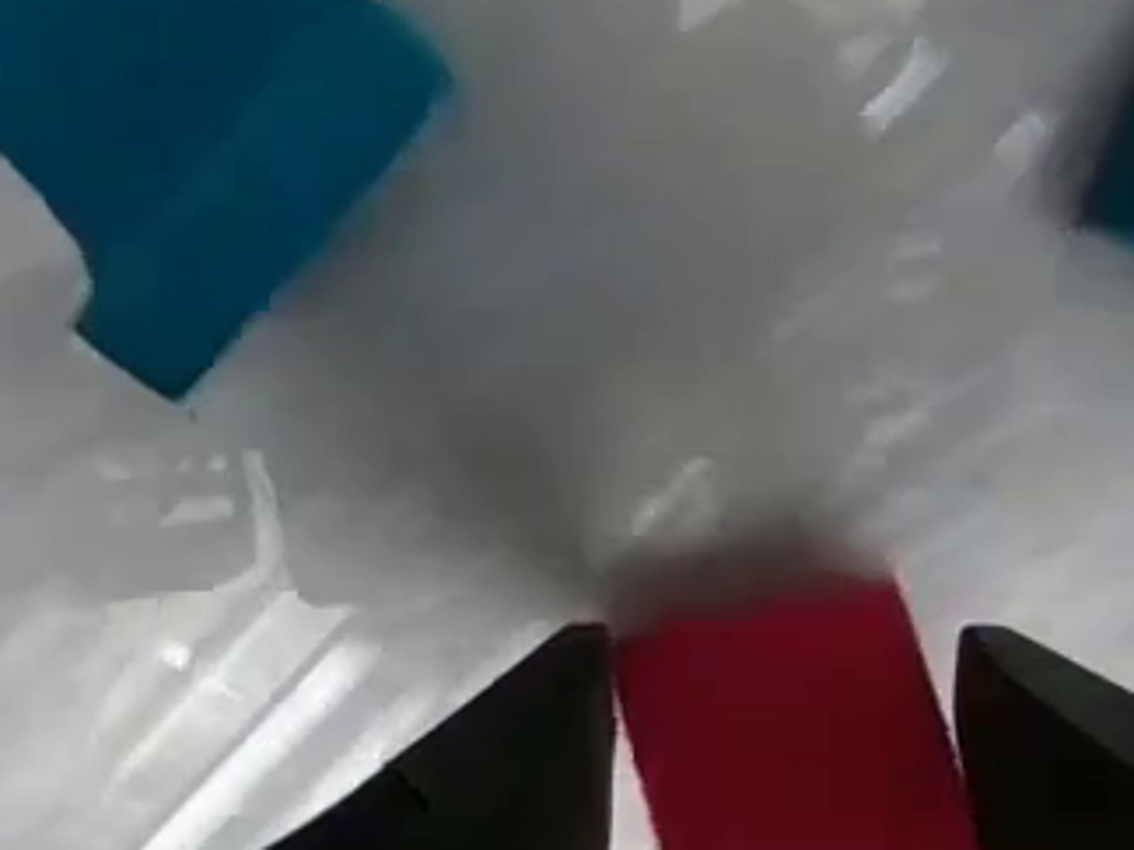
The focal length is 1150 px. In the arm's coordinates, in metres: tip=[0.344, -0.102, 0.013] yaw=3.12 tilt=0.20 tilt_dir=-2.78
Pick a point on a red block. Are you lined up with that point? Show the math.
Red block: at (810, 792)
Where the gripper would land: (765, 683)
Error right in the image ≈ 0.003 m
Error up in the image ≈ -0.009 m
Image right, in the arm's axes = (cos(yaw), sin(yaw)) = (cos(3.12), sin(3.12)) = (-1.000, 0.022)
Image up, in the arm's axes = (-sin(yaw), cos(yaw)) = (-0.022, -1.000)
Move = error right * image right + error up * image up = 0.003 * (-1.000, 0.022) + (-0.009) * (-0.022, -1.000) = (-0.003, 0.009) m
New position = tip + move = (0.344, -0.102) + (-0.003, 0.009) = (0.341, -0.093) m
Length of the move = sqrt((-0.003)^2 + 0.009^2) = 0.009 m
Lined up (within 0.02 m)? 0.009 < 0.02, so yes
